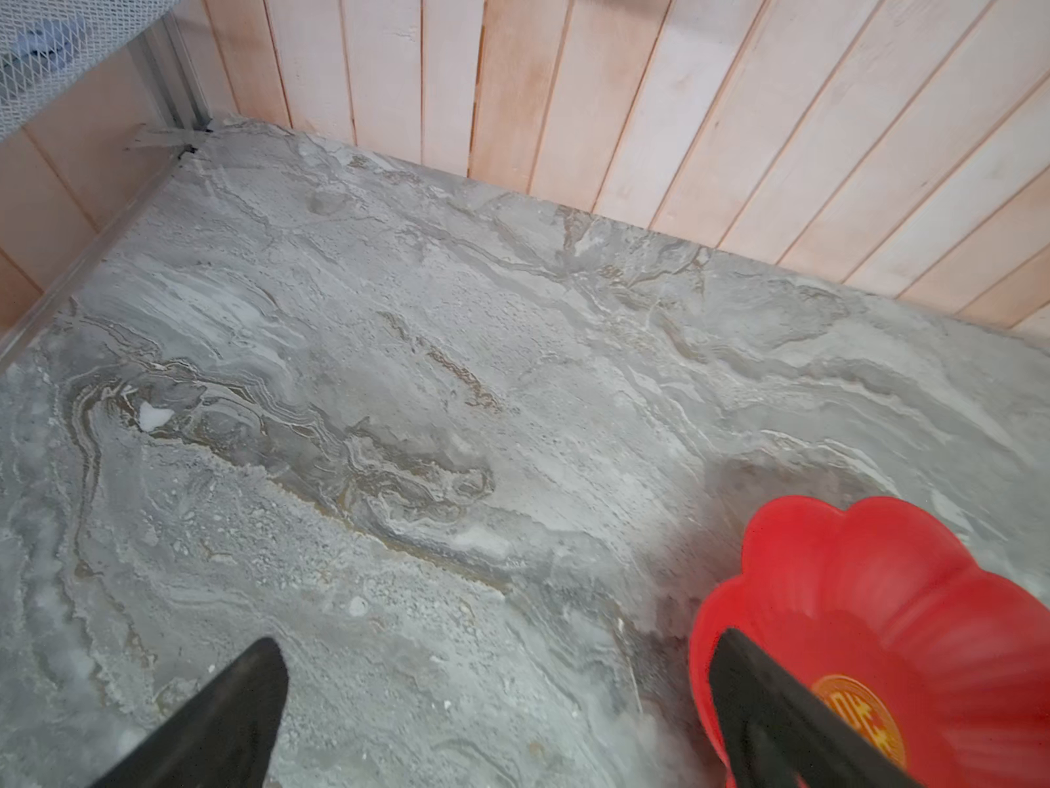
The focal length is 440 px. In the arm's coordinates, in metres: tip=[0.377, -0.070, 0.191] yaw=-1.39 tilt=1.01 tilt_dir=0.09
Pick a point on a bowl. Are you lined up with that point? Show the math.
Bowl: pixel (902, 599)
Spot straight below the gripper: (445, 679)
Error right in the image ≈ 0.295 m
Error up in the image ≈ 0.040 m
Image right, in the arm's axes = (cos(yaw), sin(yaw)) = (cos(-1.39), sin(-1.39)) = (0.180, -0.984)
Image up, in the arm's axes = (-sin(yaw), cos(yaw)) = (0.984, 0.180)
Move = error right × image right + error up × image up = 0.295 × (0.180, -0.984) + 0.040 × (0.984, 0.180) = (0.092, -0.283) m
New position = tip + move = (0.377, -0.070) + (0.092, -0.283) = (0.469, -0.353) m
Distance to move = √(0.092² + (-0.283)²) = 0.298 m
Lined up (within 0.02 m)? 0.298 ≥ 0.02, so no
